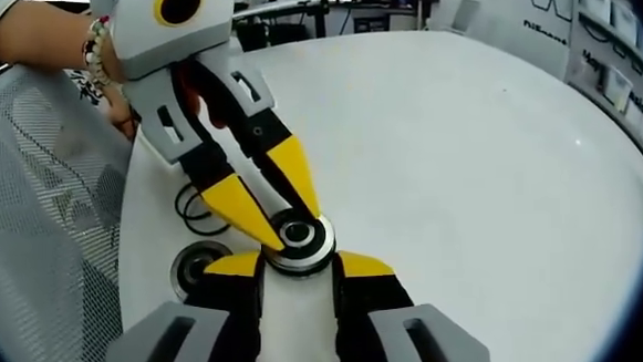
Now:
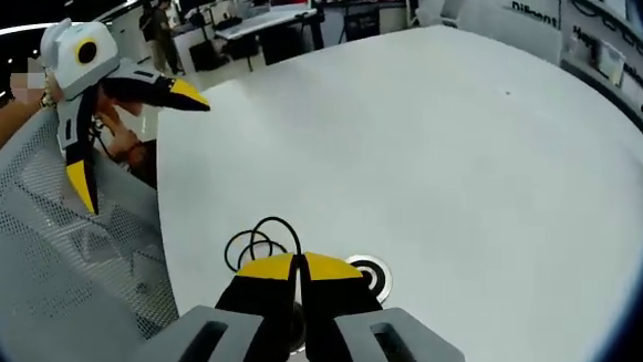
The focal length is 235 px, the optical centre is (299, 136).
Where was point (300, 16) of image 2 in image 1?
[303, 3]
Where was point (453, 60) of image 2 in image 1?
[453, 59]
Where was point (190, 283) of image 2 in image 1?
[136, 227]
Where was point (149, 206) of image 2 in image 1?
[122, 157]
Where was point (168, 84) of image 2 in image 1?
moved
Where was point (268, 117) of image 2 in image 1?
hidden
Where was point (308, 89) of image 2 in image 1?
[299, 67]
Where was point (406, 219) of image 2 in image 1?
[377, 188]
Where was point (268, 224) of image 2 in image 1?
hidden
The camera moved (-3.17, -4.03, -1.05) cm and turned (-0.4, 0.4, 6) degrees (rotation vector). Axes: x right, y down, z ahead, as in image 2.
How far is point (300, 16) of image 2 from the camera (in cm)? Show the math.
Same point in image 1: (303, 3)
Lens distortion: too large to triangulate
Estimated depth ~ 56.3 cm
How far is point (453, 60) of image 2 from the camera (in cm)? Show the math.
Same point in image 1: (453, 59)
Lens distortion: too large to triangulate
Estimated depth ~ 46.9 cm
